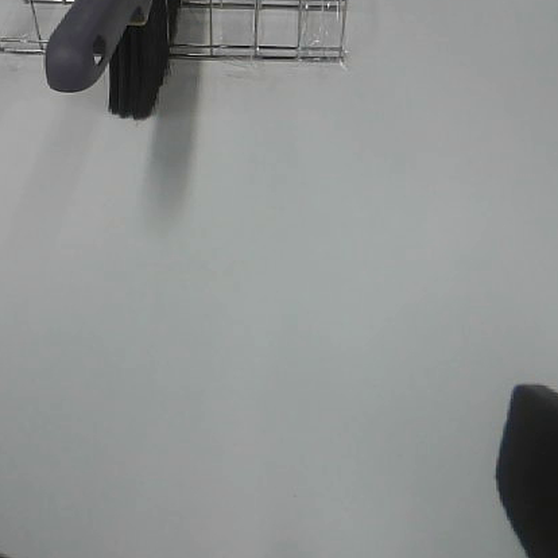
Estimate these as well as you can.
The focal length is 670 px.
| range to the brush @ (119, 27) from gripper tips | 12.4 inches. |
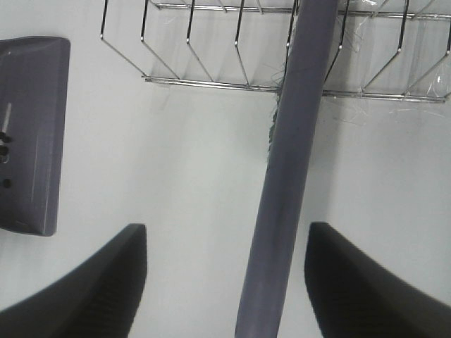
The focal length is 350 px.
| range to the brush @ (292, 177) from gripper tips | 4.8 inches. |
